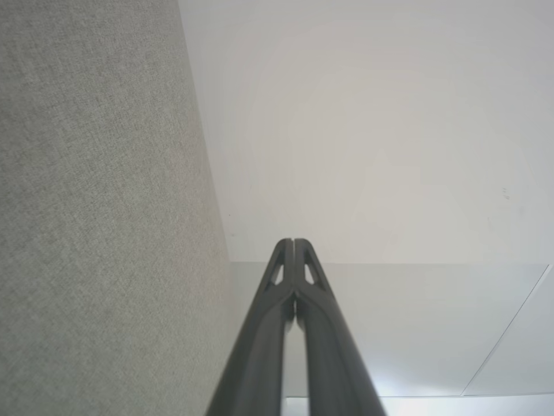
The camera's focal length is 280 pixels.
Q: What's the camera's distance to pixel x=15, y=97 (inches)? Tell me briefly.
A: The estimated depth of pixel x=15, y=97 from the camera is 5.1 in.
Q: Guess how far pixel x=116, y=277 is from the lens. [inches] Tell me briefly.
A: The z-distance from the camera to pixel x=116, y=277 is 7.9 in.
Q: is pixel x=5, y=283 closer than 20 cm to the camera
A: Yes
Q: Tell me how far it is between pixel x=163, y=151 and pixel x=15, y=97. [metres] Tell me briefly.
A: The direct distance between pixel x=163, y=151 and pixel x=15, y=97 works out to 0.130 m.
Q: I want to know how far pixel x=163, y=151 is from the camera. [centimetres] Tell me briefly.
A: Pixel x=163, y=151 is at a depth of 25.9 cm.
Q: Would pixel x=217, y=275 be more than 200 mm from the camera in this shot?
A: Yes
